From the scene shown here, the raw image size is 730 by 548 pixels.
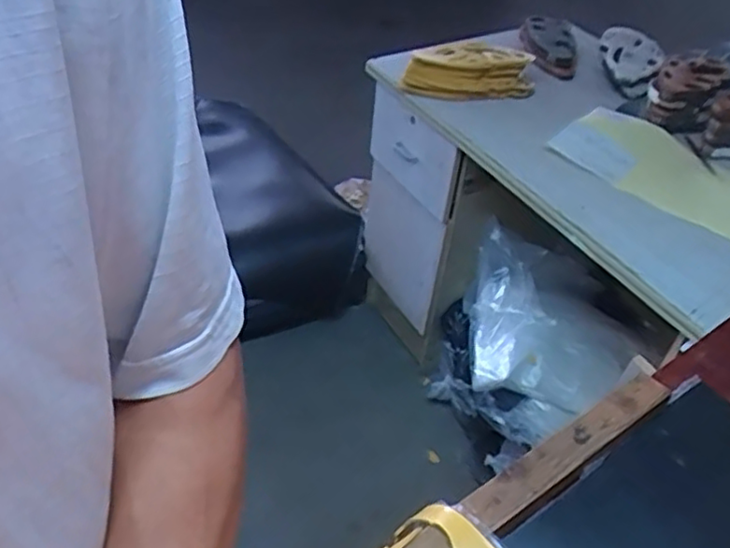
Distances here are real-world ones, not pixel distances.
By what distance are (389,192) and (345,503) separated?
0.712 m

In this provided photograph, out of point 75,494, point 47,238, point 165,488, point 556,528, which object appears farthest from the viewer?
point 556,528

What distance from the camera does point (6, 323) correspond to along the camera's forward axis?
0.767 feet

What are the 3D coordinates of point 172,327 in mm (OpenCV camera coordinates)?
(-96, 27, 330)

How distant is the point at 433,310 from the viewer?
5.271 ft

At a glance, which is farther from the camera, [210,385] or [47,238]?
[210,385]

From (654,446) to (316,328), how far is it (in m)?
1.382

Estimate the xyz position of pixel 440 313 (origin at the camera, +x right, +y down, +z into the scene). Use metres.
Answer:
(0.185, 0.097, 1.621)

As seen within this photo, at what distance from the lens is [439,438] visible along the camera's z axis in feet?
5.282

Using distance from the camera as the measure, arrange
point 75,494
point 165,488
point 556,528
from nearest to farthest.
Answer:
point 75,494 → point 165,488 → point 556,528

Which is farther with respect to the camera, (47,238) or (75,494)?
(75,494)

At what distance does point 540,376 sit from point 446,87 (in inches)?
23.91

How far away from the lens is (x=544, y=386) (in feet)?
4.285

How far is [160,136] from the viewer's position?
294mm

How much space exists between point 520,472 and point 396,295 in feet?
3.861

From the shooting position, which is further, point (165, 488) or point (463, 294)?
point (463, 294)

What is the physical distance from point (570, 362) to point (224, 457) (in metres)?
1.090

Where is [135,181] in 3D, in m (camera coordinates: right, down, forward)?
(-0.101, -0.040, 0.291)

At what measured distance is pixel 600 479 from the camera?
56.0cm

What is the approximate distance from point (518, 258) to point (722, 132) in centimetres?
45.2

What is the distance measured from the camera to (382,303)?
72.41 inches

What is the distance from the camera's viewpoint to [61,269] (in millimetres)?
252

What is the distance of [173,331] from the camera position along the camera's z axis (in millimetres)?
331
